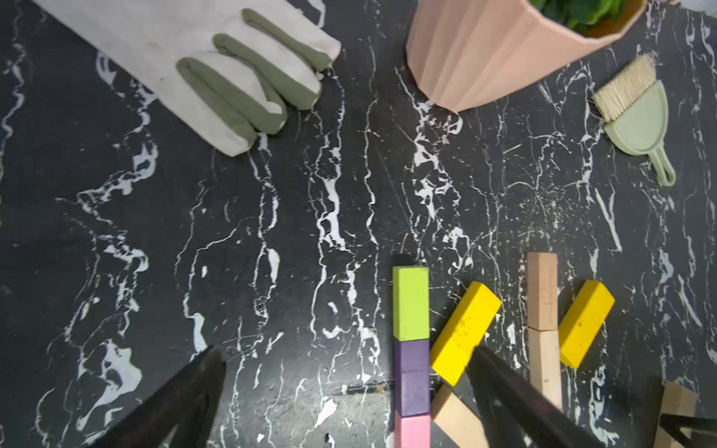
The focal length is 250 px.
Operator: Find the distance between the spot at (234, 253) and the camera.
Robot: 21.0 cm.
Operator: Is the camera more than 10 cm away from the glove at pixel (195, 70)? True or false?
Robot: True.
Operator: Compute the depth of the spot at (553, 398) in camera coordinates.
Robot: 26.0 cm.
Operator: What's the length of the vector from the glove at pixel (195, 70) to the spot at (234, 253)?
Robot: 14.4 cm.
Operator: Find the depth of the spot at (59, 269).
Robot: 18.2 cm.
